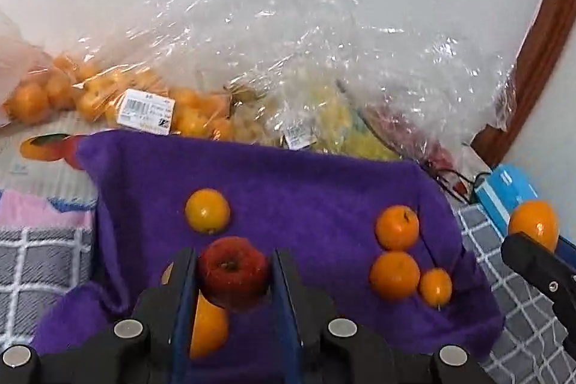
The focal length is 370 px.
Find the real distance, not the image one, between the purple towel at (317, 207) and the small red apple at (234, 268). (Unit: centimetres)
24.5 cm
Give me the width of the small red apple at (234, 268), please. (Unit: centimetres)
2.3 cm
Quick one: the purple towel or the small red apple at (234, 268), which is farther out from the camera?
the purple towel
